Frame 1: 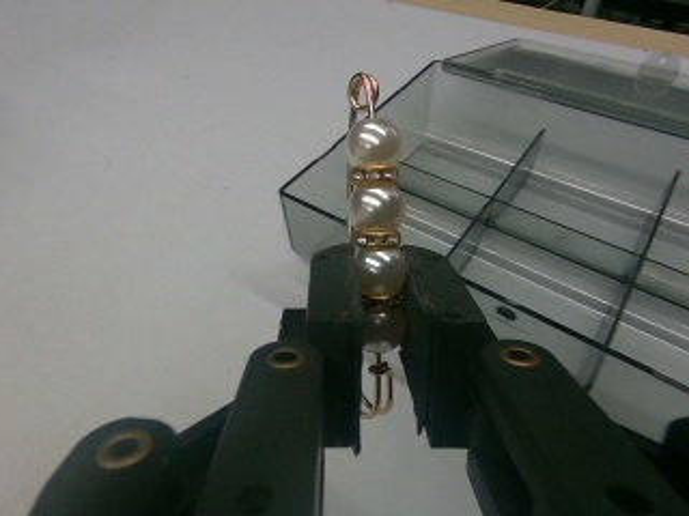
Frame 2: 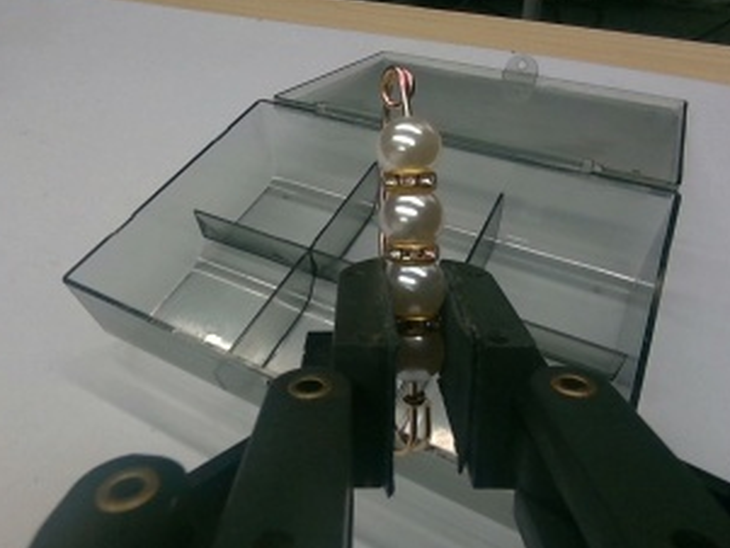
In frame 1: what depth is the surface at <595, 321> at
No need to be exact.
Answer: Approx. 0.18 m
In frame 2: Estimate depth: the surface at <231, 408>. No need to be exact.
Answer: Approx. 0.19 m
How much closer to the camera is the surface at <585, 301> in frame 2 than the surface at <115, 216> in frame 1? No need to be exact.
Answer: 0.03 m
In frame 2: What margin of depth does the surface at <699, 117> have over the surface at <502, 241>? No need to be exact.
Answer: Approx. 0.05 m
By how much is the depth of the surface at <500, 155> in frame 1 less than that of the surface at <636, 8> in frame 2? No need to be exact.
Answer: 1.53 m
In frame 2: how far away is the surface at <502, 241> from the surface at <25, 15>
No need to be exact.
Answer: Approx. 0.52 m
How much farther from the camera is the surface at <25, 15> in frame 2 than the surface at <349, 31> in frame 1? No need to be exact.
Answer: 0.11 m
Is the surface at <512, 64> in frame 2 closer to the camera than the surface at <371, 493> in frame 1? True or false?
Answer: False
